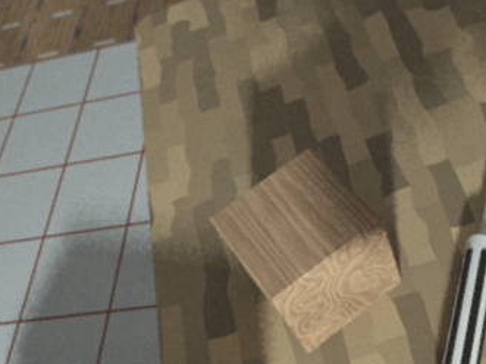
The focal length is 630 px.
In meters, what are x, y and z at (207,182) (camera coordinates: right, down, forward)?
(-0.019, 0.001, 0.350)

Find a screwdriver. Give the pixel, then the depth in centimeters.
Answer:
[472, 300], 24.0 centimeters

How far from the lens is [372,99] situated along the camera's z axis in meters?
0.345

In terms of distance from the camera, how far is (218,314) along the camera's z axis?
29.6cm

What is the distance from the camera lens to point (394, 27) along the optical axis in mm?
374

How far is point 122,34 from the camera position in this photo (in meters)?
1.612

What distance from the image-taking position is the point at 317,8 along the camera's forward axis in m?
0.409

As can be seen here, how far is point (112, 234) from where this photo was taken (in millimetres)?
353

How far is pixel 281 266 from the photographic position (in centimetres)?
23.7

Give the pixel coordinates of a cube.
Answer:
[310, 247]

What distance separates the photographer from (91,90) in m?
0.438
